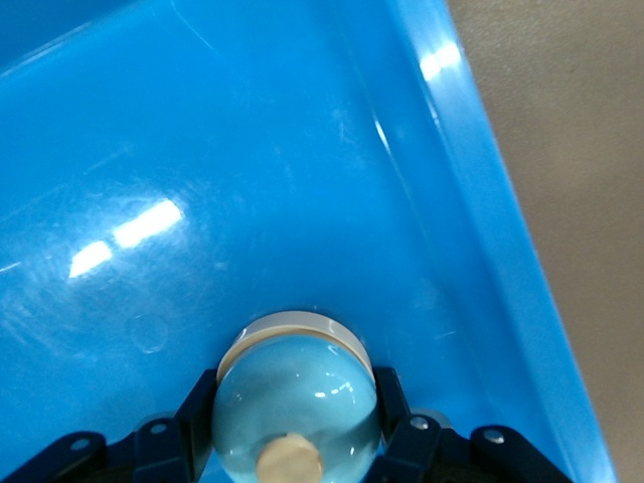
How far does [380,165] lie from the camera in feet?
0.457

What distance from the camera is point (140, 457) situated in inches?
3.84

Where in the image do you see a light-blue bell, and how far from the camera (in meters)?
(298, 400), 0.119 meters

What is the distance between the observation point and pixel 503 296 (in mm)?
118

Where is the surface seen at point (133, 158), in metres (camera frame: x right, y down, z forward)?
(-0.070, -0.031, 0.142)

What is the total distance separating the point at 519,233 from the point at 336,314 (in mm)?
71

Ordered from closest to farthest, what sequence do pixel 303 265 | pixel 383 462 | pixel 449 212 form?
pixel 383 462 → pixel 449 212 → pixel 303 265

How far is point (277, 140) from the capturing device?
14.0 cm

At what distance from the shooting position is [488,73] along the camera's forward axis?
0.451 feet

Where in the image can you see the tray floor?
[253,151]

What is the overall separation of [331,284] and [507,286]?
0.201 feet

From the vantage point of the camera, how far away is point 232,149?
141 millimetres

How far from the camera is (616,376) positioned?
0.510 ft

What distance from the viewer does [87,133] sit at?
141 millimetres

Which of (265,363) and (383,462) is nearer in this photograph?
(383,462)

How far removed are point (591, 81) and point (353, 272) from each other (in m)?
0.109

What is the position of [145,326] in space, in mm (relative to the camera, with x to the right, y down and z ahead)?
(-71, 33, 153)

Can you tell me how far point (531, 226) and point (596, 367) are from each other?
65mm

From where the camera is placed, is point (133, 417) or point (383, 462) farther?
point (133, 417)
